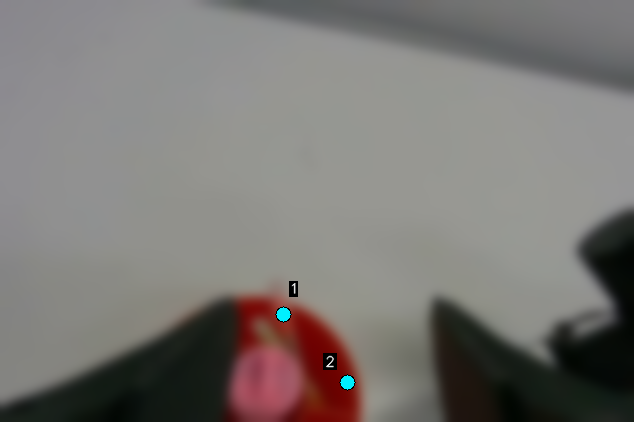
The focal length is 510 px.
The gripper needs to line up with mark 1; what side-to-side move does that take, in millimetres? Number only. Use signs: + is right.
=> -44
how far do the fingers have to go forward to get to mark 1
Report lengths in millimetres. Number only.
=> 115
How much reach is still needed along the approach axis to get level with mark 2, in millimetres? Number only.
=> 77
